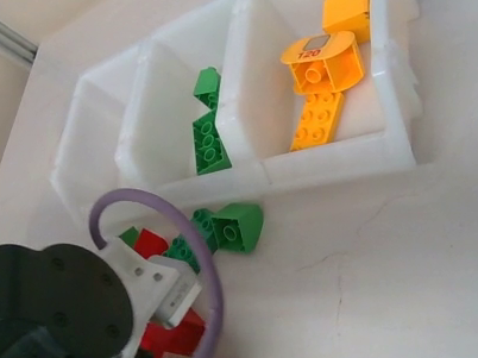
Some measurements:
width (the small yellow lego at column 325, row 63) (cm): 5.5
